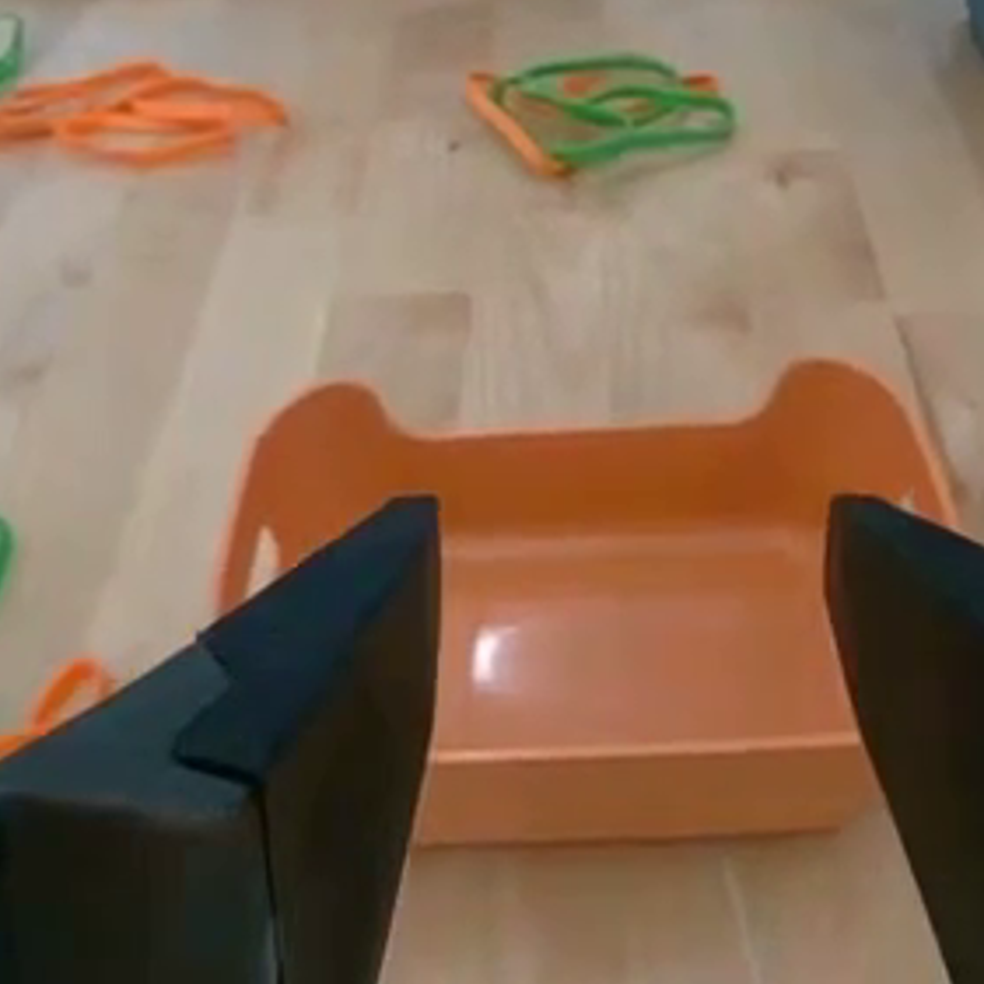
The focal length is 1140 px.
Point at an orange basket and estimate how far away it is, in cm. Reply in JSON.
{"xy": [642, 702], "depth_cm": 27.3}
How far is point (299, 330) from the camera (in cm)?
38.5
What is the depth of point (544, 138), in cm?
45.3
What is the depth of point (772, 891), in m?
0.24
